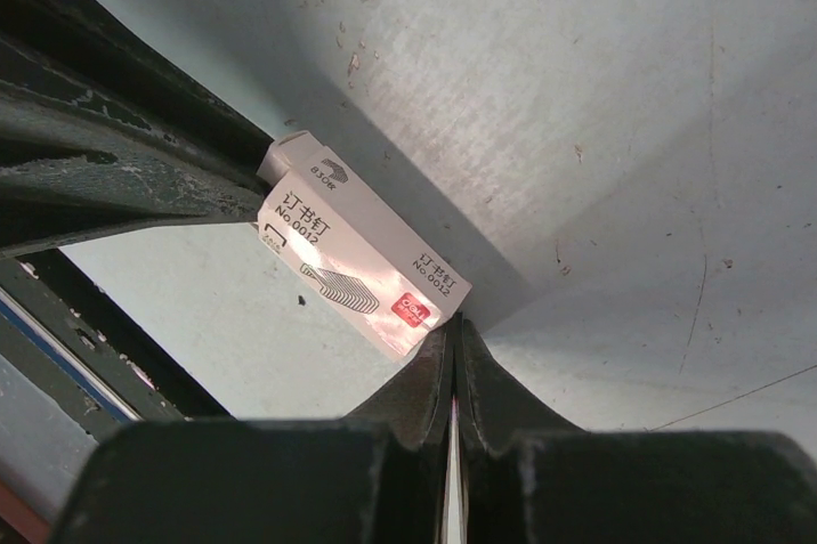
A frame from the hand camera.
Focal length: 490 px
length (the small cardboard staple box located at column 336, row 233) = 6.1 centimeters.
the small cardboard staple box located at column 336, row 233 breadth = 3.0 centimeters.
